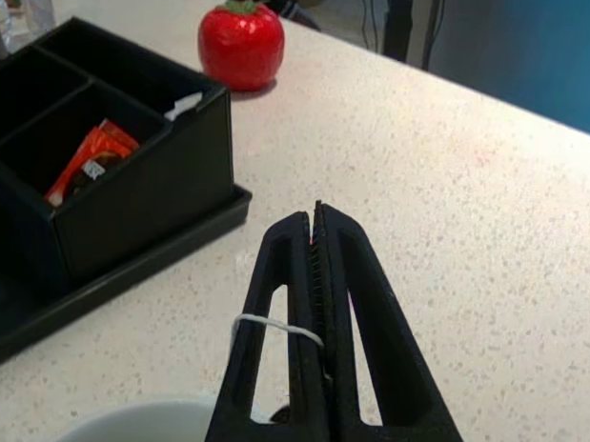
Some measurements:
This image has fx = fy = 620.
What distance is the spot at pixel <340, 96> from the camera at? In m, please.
0.539 m.

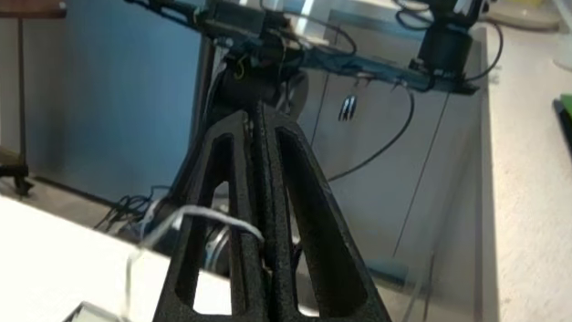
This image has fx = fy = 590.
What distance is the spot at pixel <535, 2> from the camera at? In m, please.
1.597 m.

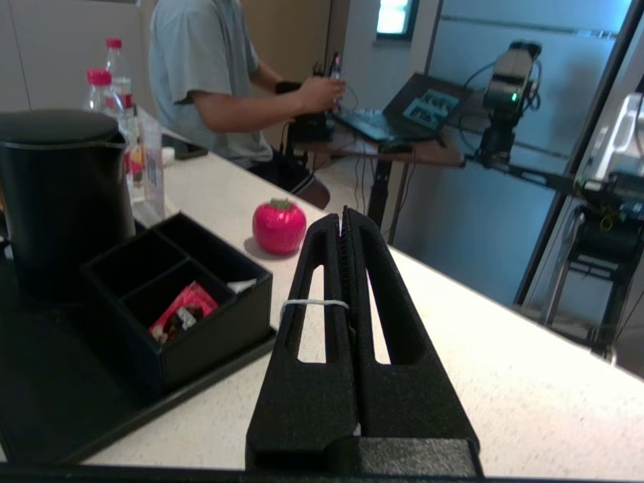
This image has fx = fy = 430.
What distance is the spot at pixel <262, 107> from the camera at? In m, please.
1.134 m.

